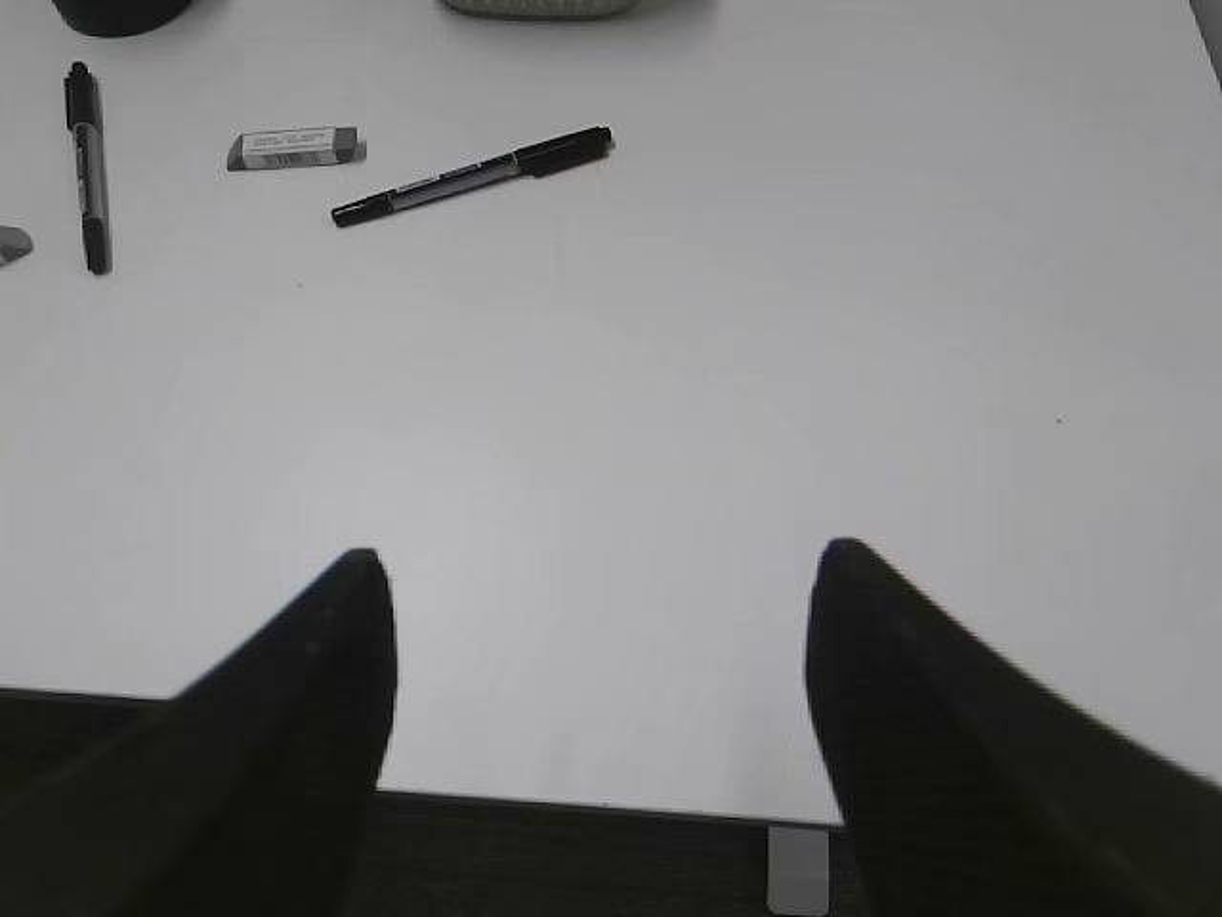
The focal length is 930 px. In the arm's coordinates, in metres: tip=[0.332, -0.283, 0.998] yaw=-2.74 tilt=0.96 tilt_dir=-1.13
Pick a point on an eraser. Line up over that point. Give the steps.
Eraser: pixel (296, 149)
Spot straight below the gripper: (631, 840)
Offset right in the picture ≈ -0.151 m
Offset up in the picture ≈ 0.304 m
Picture right, in the arm's axes = (cos(yaw), sin(yaw)) = (cos(-2.74), sin(-2.74)) = (-0.920, -0.391)
Picture up, in the arm's axes = (-sin(yaw), cos(yaw)) = (0.391, -0.920)
Move = offset right * picture right + offset up * picture up = -0.151 * (-0.920, -0.391) + 0.304 * (0.391, -0.920) = (0.258, -0.221) m
Target = tip + move = (0.332, -0.283) + (0.258, -0.221) = (0.590, -0.504) m
Distance to move = sqrt(0.258^2 + (-0.221)^2) = 0.340 m
Lined up before the move (within 0.02 m)? 0.340 >= 0.02, so no
